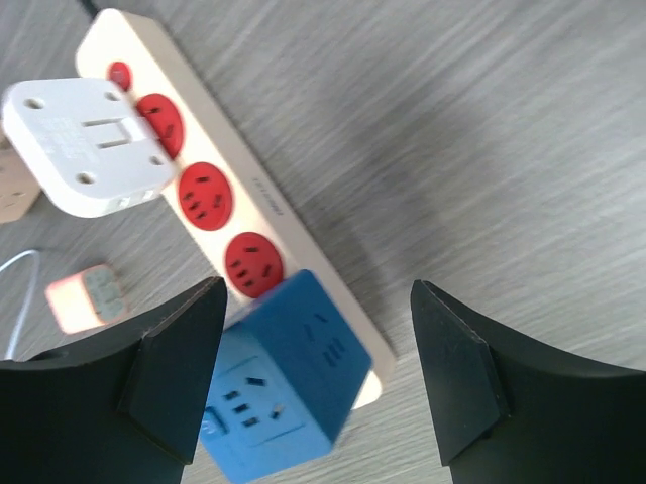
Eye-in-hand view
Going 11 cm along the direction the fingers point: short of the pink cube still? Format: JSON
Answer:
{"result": false}
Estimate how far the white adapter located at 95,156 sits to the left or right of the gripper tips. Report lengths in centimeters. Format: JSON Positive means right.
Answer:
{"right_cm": -10.1}
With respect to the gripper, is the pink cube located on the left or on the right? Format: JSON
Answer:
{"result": "left"}
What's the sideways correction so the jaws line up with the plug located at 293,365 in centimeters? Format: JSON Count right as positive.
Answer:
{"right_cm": -0.9}
